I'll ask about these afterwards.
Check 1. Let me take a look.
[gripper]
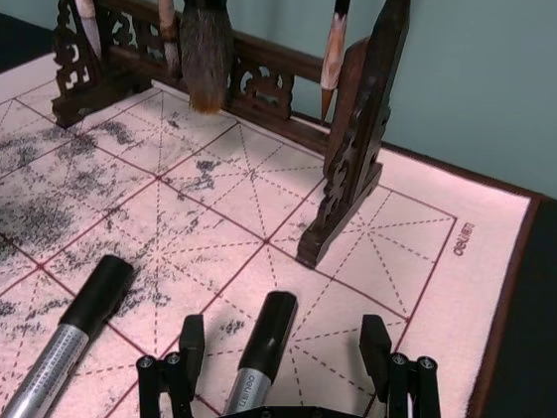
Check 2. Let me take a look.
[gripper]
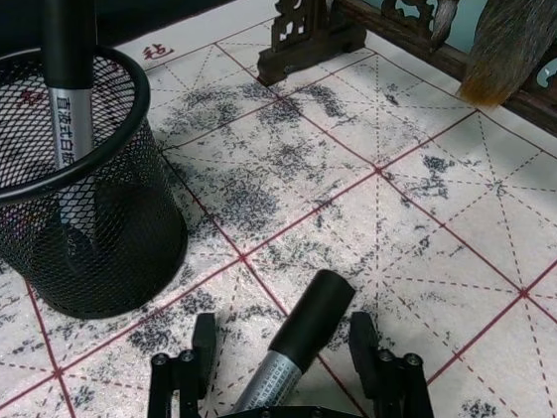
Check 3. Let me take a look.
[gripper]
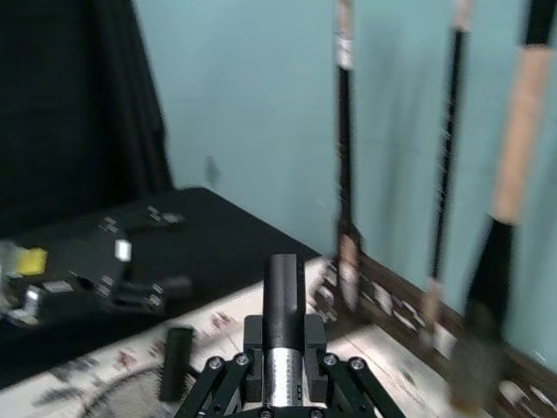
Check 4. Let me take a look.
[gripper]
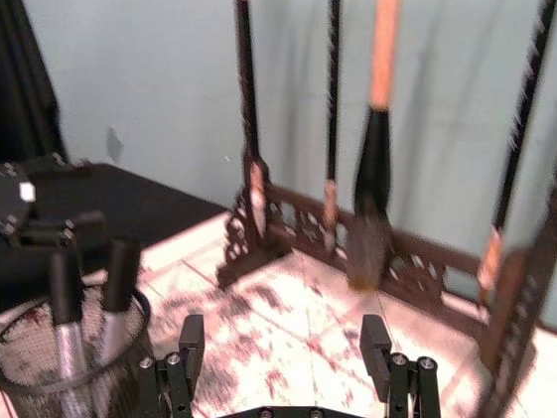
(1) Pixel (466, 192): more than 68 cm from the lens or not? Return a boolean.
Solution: False
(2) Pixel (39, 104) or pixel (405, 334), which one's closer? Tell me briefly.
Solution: Should be pixel (405, 334).
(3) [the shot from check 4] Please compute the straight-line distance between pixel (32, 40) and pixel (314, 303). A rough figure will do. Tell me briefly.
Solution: approx 97 cm
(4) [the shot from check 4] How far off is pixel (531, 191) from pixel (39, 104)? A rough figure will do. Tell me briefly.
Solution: I'd say 105 cm.
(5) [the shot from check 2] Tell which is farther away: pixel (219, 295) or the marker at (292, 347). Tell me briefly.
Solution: Pixel (219, 295) is further away.
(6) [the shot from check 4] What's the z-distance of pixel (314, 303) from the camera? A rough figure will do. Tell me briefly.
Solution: Estimated at 44 cm.
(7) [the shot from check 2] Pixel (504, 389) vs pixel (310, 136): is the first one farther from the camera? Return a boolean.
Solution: False
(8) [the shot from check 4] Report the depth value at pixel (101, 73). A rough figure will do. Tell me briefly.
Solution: Roughly 83 cm from the viewpoint.
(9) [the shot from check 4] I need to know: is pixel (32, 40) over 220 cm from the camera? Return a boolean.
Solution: False
